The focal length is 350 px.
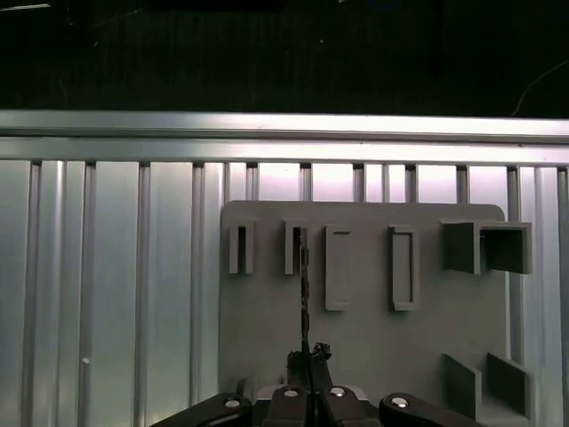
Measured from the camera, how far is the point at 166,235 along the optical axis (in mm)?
256

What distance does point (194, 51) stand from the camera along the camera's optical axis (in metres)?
1.032

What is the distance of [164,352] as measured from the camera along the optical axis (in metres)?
0.252

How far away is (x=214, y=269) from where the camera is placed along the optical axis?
255 mm

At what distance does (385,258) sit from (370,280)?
1.9 cm

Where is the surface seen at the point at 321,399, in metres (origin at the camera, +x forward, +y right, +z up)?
(0.118, 0.013, -0.061)

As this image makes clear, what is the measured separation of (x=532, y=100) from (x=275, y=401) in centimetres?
131.2

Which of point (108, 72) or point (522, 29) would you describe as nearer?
point (108, 72)

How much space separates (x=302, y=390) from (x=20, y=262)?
0.238 m

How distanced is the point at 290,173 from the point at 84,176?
15.1cm

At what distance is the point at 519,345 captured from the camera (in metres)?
0.261

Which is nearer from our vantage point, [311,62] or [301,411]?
[301,411]

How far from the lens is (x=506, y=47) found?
1.087m

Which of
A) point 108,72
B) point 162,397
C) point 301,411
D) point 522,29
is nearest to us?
point 301,411

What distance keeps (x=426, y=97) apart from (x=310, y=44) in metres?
0.385

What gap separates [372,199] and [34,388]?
279mm

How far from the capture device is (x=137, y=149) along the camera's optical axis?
0.258m

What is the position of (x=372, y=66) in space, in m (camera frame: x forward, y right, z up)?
(1.062, 0.272, 0.460)

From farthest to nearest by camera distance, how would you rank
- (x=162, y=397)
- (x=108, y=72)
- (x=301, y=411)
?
(x=108, y=72) → (x=162, y=397) → (x=301, y=411)

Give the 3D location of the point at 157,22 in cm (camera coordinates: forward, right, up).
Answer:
(103.5, -37.2, 58.0)

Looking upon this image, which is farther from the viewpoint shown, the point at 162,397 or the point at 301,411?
the point at 162,397

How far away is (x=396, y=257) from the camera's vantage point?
246mm

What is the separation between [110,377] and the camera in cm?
25.1
